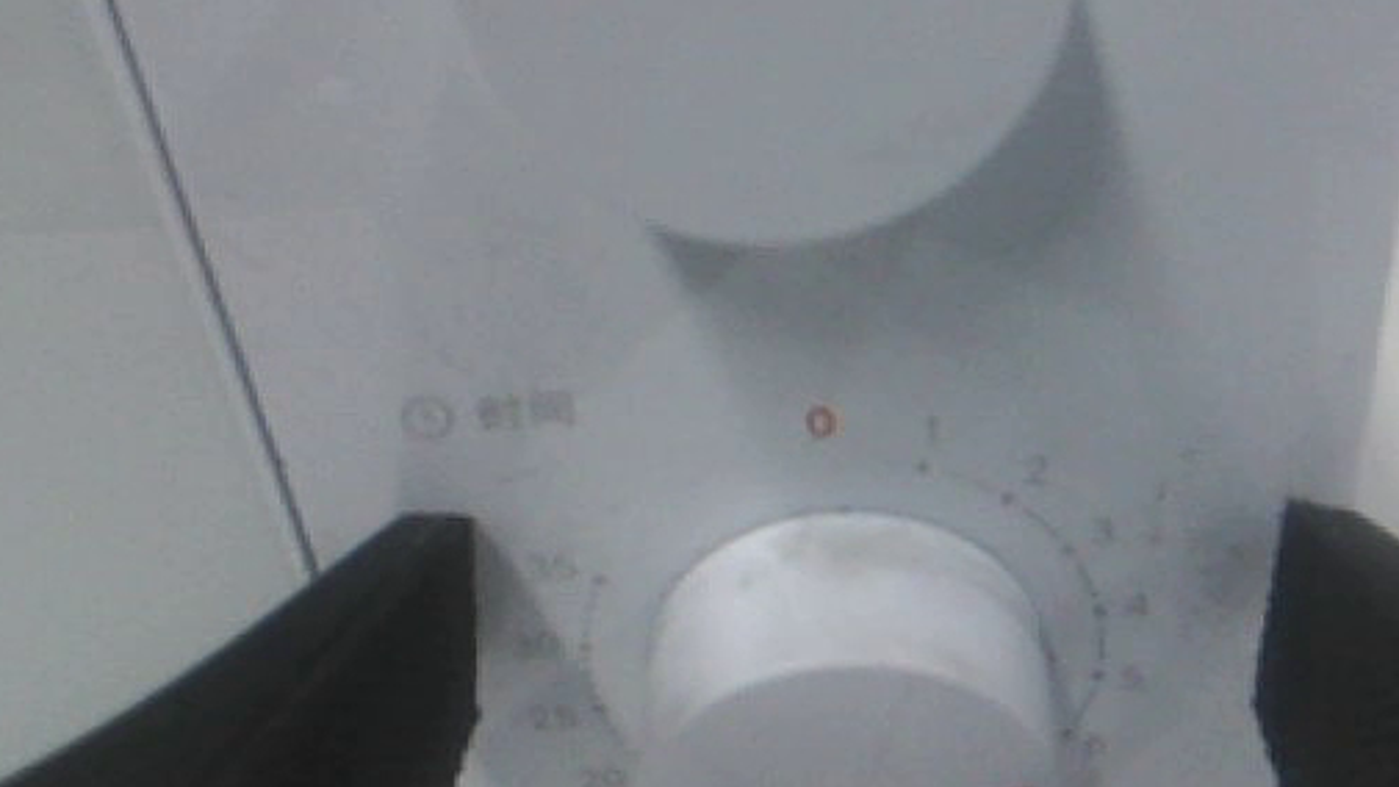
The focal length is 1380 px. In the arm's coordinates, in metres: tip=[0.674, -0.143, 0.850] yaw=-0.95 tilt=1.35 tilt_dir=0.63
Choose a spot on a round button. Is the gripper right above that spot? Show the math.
Round button: pixel (851, 732)
Spot straight below the gripper: (869, 610)
Error right in the image ≈ -0.002 m
Error up in the image ≈ -0.011 m
Image right, in the arm's axes = (cos(yaw), sin(yaw)) = (cos(-0.95), sin(-0.95)) = (0.582, -0.813)
Image up, in the arm's axes = (-sin(yaw), cos(yaw)) = (0.813, 0.582)
Move = error right × image right + error up × image up = -0.002 × (0.582, -0.813) + (-0.011) × (0.813, 0.582) = (-0.010, -0.005) m
Goal = tip + move = (0.674, -0.143) + (-0.010, -0.005) = (0.664, -0.148) m
Distance to move = √((-0.010)² + (-0.005)²) = 0.011 m
Lined up (within 0.02 m)? 0.011 < 0.02, so yes
